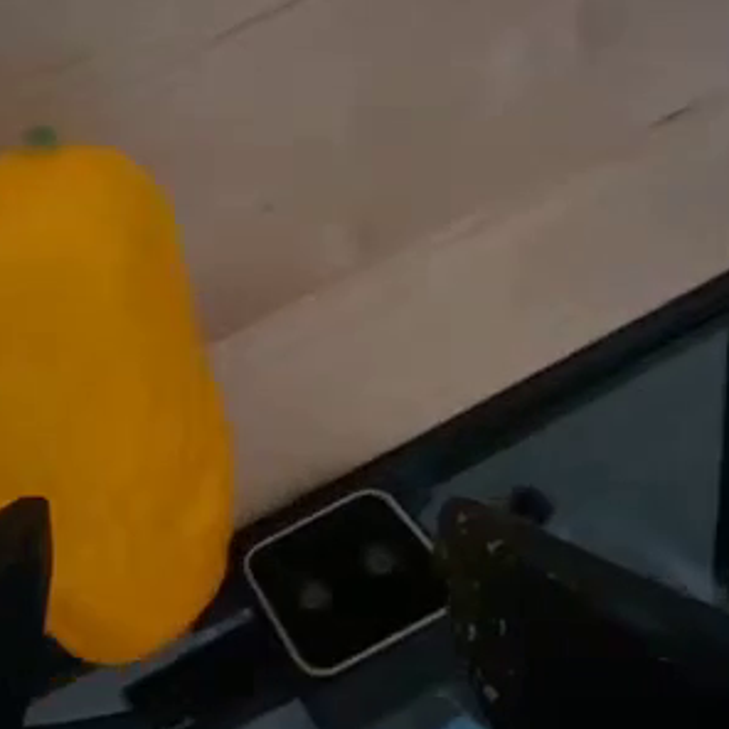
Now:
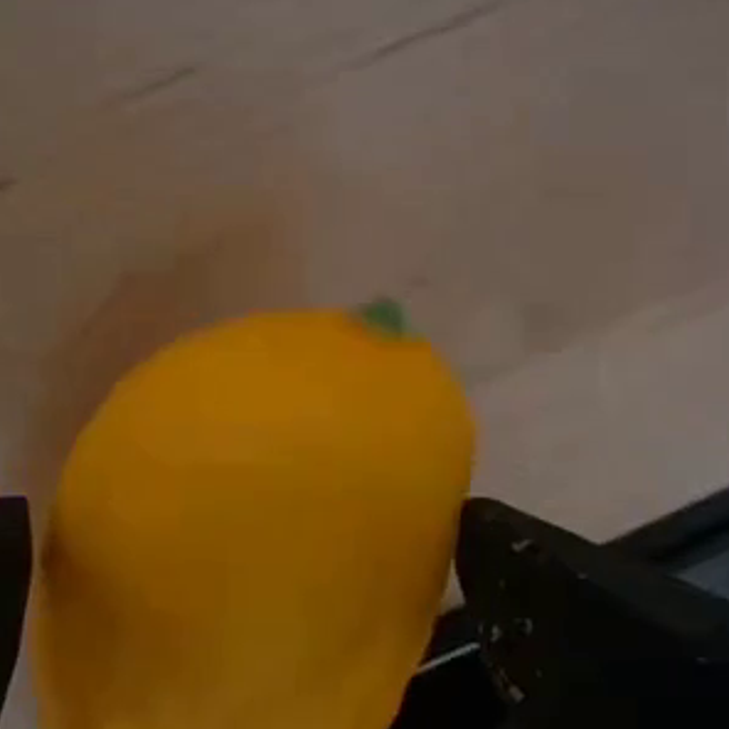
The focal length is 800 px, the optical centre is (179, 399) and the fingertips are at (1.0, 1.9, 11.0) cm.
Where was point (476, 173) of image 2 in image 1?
[303, 121]
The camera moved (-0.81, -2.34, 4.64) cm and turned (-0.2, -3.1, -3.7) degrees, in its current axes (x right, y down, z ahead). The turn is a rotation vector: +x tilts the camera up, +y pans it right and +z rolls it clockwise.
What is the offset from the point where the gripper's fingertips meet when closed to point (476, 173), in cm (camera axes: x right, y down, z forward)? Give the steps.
In image 1: (303, 121)
Lens distortion: small
Corrected for the turn = (303, 121) rotated by (0.2, 3.1, 3.7) degrees = (366, 125)
Parallax in x = 366 - 476 = -110 px
Pixels from centre = 366 - 179 = 187 px
Depth = (focal length × move right - pixels from centre × move ahead) / parallax = (800 × (-0.81) - 187 × 4.64) / (-110) = (-648 - 867.68) / (-110) = -1515.68 / (-110) = 13.8 cm
Right of the camera = (x - centre x) × depth / focal length = (476 - 179) × 13.8 / 800 = 5.1 cm
Down from the camera = (y - centre y) × depth / focal length = (173 - 399) × 13.8 / 800 = -3.9 cm
Offset = (right, down, depth) - fingertips = (5.1, -3.9, 13.8) - (1.0, 1.9, 11.0) = (4.1, -5.8, 2.8) cm
Between the fingers? no
